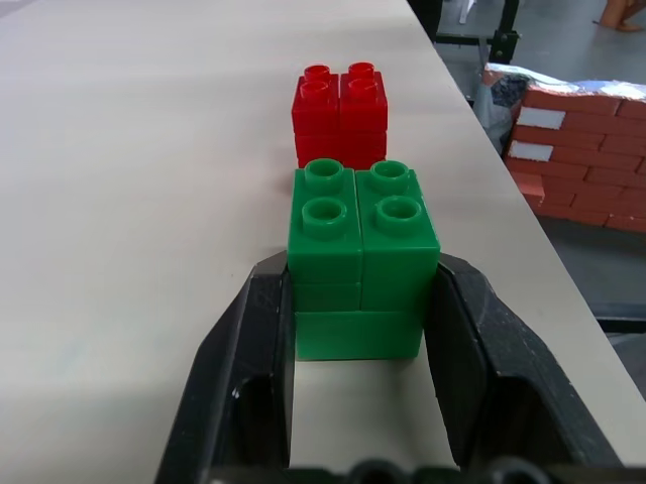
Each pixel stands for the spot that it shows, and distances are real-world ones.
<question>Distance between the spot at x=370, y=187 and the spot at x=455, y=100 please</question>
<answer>0.14 m</answer>
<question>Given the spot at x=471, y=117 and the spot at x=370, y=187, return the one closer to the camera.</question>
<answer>the spot at x=370, y=187</answer>
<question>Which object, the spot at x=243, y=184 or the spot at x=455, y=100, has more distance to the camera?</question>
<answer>the spot at x=455, y=100</answer>
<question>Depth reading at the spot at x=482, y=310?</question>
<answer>0.07 m</answer>
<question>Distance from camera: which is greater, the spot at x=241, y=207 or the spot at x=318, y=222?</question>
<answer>the spot at x=241, y=207</answer>
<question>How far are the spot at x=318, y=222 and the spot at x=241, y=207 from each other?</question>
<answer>0.07 m</answer>
